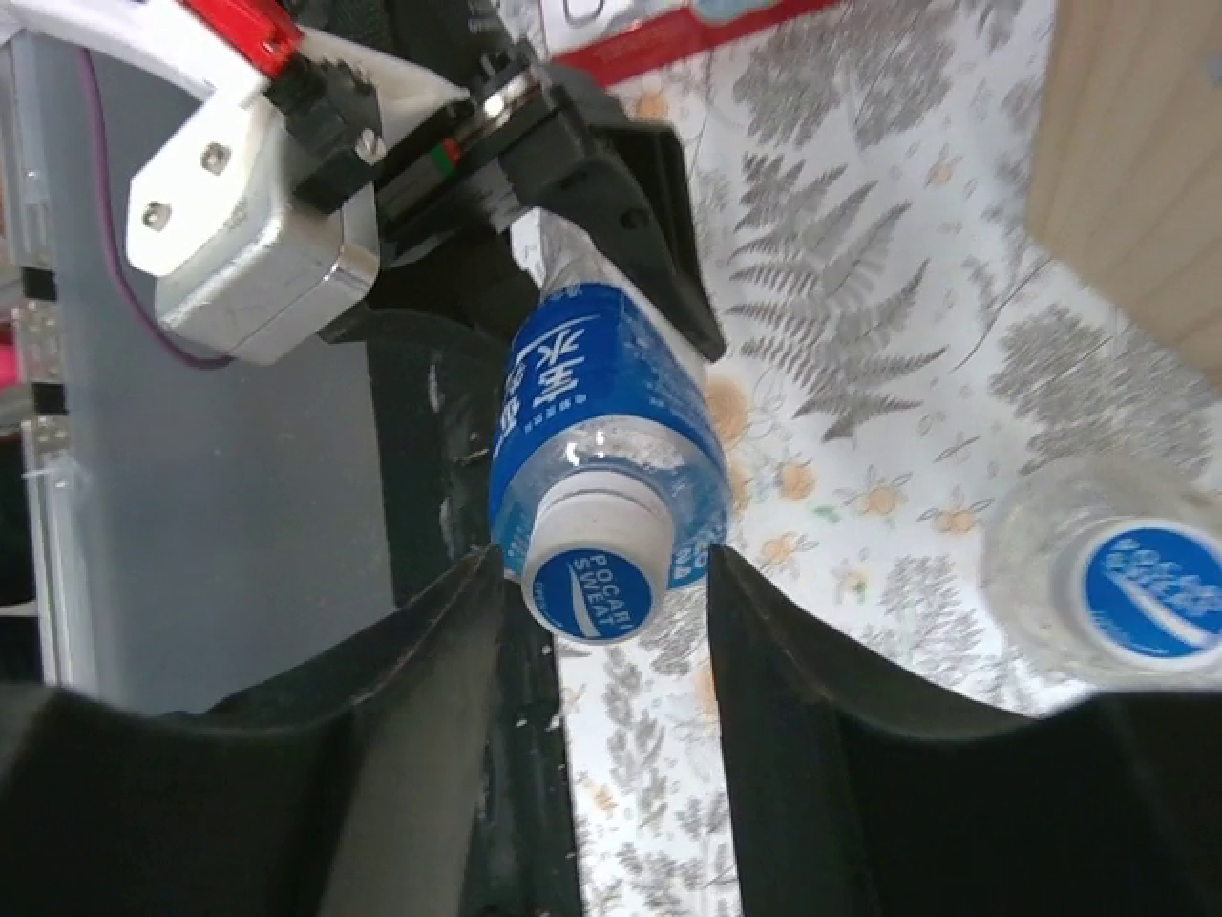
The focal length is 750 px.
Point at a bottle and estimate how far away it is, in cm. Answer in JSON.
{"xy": [608, 495], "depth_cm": 15.5}
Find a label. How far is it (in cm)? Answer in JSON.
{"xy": [592, 593], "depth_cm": 15.0}
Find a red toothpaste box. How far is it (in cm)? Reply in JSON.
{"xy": [617, 39], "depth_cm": 38.9}
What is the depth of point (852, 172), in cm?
36.9
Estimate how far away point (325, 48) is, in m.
0.142
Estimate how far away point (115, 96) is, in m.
0.647
